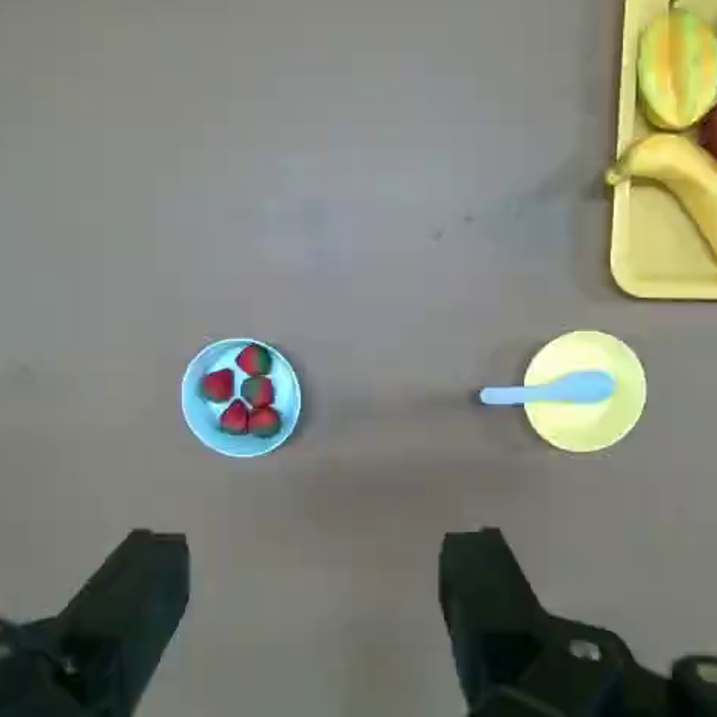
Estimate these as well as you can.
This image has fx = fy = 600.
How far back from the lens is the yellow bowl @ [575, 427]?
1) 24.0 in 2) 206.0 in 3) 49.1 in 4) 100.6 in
1) 24.0 in

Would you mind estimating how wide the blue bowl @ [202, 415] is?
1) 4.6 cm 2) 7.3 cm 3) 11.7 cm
3) 11.7 cm

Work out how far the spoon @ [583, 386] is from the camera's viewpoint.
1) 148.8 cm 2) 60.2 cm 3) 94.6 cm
2) 60.2 cm

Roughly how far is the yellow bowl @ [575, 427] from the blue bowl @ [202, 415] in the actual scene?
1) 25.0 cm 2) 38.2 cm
2) 38.2 cm

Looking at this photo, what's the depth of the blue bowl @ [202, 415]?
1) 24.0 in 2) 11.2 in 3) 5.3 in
1) 24.0 in

